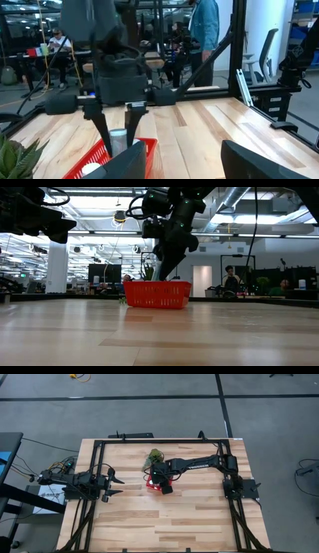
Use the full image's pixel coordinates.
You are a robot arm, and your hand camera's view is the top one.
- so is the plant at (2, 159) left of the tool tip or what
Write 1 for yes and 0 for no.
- 1
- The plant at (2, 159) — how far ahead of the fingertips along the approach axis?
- 13.7 cm ahead.
